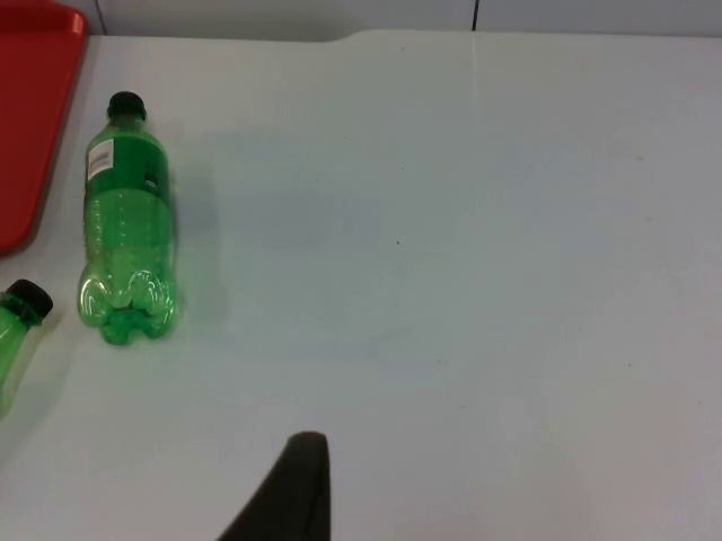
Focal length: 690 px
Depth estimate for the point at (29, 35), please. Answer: about 0.712 m
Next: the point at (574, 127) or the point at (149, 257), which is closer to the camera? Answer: the point at (149, 257)
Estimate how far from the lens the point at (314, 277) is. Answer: about 0.508 m
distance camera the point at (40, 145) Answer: about 0.599 m
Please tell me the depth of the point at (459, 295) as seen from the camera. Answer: about 0.498 m
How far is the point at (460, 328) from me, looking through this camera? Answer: about 0.479 m
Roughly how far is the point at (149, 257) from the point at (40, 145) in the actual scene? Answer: about 0.224 m
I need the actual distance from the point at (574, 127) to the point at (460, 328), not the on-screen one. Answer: about 0.256 m
